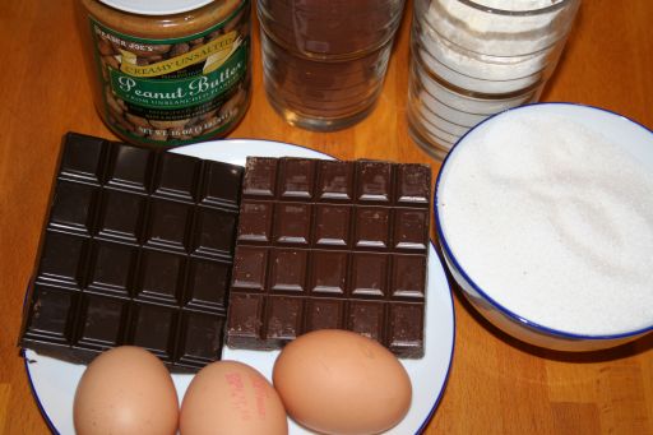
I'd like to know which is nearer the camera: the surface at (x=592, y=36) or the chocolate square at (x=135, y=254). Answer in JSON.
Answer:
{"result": "chocolate square at (x=135, y=254)"}
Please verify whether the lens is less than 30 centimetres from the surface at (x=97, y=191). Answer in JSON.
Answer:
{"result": false}
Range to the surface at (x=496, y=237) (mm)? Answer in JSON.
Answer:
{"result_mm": 638}
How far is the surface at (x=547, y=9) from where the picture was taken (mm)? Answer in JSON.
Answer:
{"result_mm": 619}
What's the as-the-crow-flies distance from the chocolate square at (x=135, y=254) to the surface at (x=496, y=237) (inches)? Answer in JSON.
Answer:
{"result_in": 6.4}
